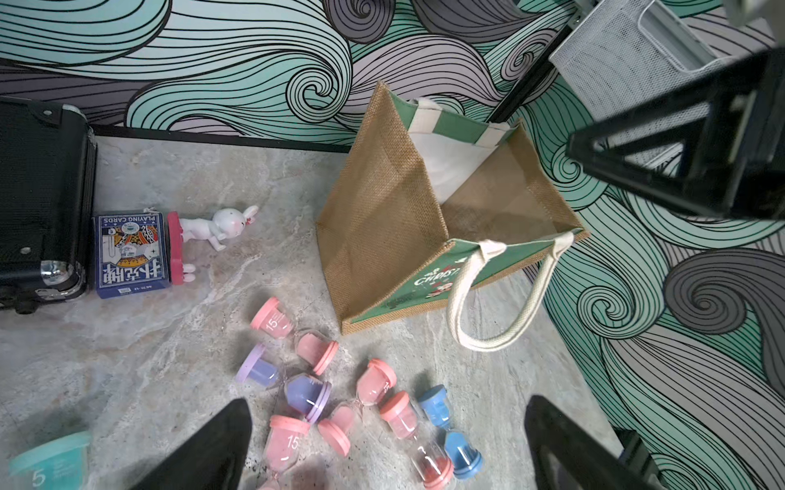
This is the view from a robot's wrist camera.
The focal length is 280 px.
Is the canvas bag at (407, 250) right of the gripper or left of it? right
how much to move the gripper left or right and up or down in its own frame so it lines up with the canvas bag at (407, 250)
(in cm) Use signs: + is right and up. (2.0, -3.3)
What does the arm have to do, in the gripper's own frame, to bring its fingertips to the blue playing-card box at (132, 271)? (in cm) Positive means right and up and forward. (-27.7, -6.6, 19.6)
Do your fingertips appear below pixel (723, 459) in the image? no
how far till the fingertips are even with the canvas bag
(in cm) 17.6
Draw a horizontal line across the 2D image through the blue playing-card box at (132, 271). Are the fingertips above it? no
